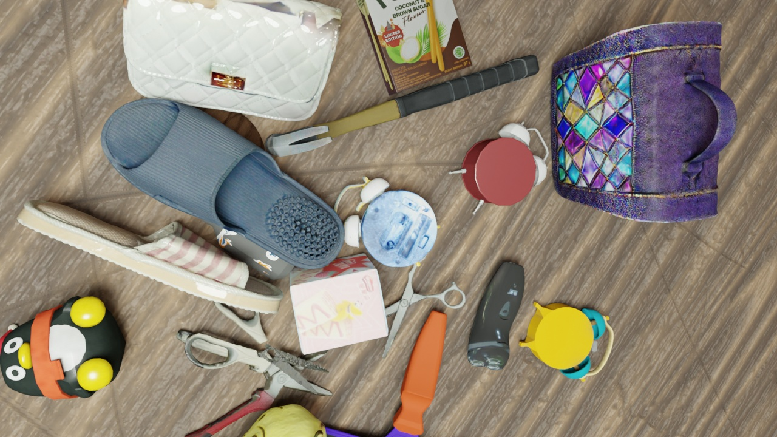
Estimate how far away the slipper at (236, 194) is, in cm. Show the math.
Opposite edges: (107, 119), (342, 237)
Actual span across the line of sight ~ 26.1 cm
Span in pixels = sqrt((342 - 107)**2 + (237 - 119)**2) = 263 px
Focal length ~ 560 px
Distance from the camera = focal length * actual span / span in pixels = 560 * 26.1 / 263 = 55.6 cm
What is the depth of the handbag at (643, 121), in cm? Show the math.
Opposite edges: (647, 25), (647, 222)
Actual span across the line of sight ~ 22.8 cm
Span in pixels = 222 - 25 = 197 px
Distance from the camera = focal length * actual span / span in pixels = 560 * 22.8 / 197 = 64.8 cm
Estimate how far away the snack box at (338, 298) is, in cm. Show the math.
Opposite edges: (293, 312), (382, 294)
Actual span across the line of sight ~ 10.2 cm
Span in pixels = sqrt((382 - 293)**2 + (312 - 294)**2) = 91 px
Distance from the camera = focal length * actual span / span in pixels = 560 * 10.2 / 91 = 62.8 cm
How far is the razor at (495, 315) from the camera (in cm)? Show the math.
Opposite edges: (509, 261), (485, 367)
Actual span across the line of sight ~ 13.8 cm
Span in pixels = sqrt((509 - 485)**2 + (367 - 261)**2) = 109 px
Distance from the camera = focal length * actual span / span in pixels = 560 * 13.8 / 109 = 70.9 cm
